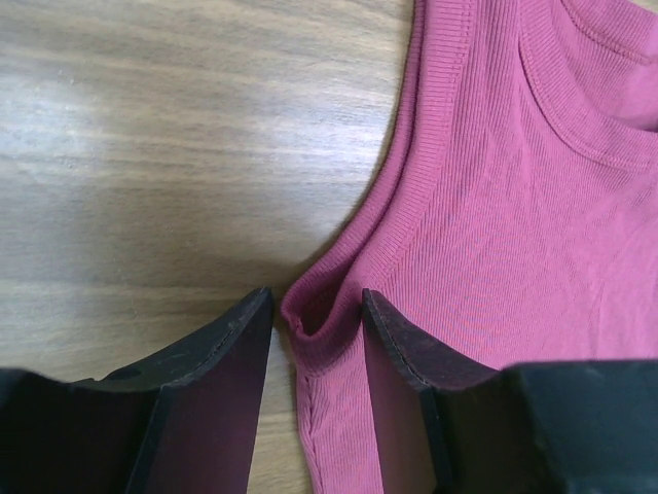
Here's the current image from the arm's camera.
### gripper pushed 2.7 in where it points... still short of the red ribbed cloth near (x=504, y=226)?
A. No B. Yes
A.

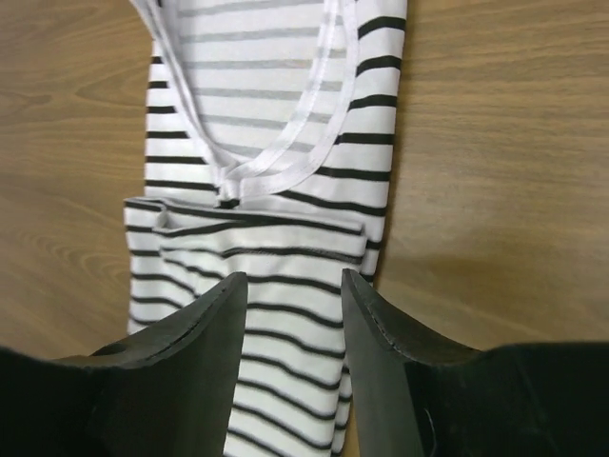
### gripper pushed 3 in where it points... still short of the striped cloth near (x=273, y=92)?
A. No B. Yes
B.

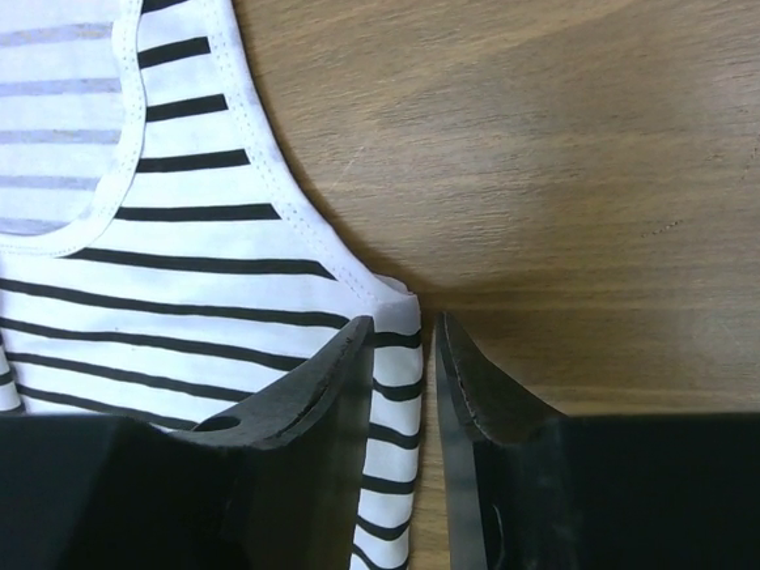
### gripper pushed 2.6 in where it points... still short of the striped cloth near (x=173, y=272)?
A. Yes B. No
B.

